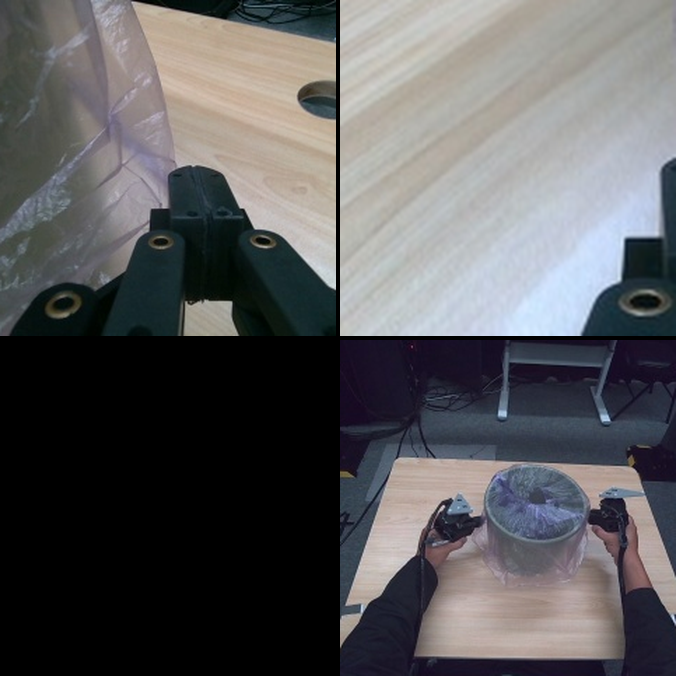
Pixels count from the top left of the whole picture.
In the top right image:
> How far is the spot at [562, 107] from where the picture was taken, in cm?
Roughly 22.1 centimeters.
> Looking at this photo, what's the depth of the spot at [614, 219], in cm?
Roughly 18.5 centimeters.
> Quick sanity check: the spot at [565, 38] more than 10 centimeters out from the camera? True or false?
True.
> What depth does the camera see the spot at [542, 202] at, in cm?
Roughly 19.6 centimeters.
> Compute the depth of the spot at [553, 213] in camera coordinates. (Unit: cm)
Roughly 19.2 centimeters.
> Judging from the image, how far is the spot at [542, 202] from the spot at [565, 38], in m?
Roughly 0.079 meters.
